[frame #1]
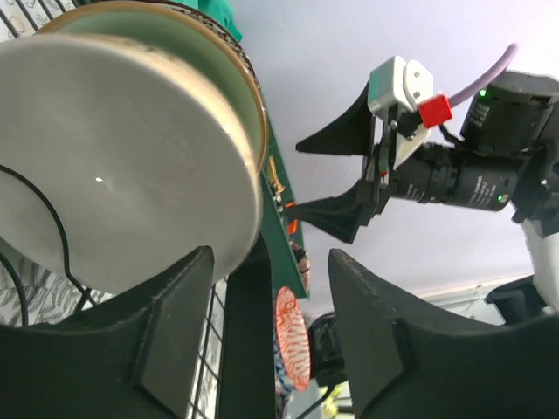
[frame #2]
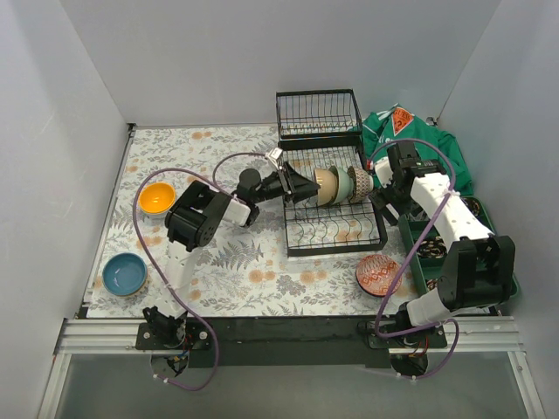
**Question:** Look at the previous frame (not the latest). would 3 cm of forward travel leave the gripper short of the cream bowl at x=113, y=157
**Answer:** Nope.

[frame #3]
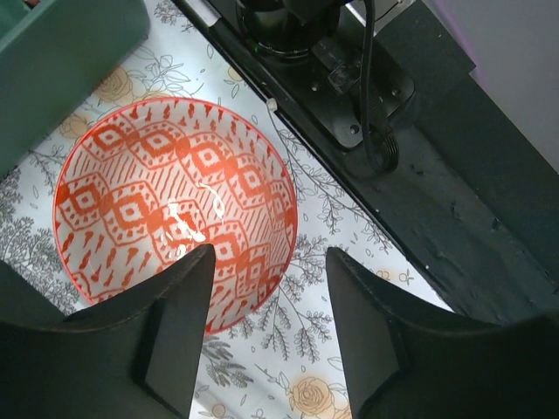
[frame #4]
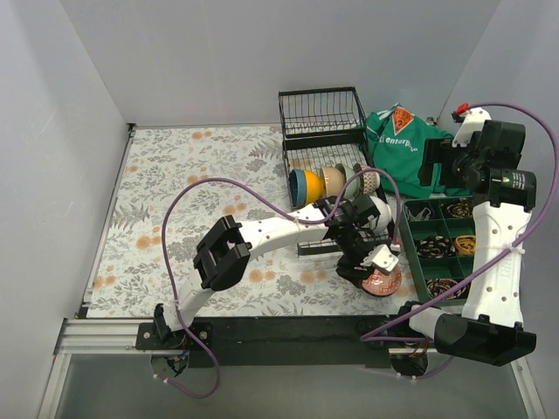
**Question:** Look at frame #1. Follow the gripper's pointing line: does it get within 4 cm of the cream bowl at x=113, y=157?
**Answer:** Nope.

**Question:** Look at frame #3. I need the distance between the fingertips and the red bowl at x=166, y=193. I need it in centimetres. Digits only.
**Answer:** 9.0

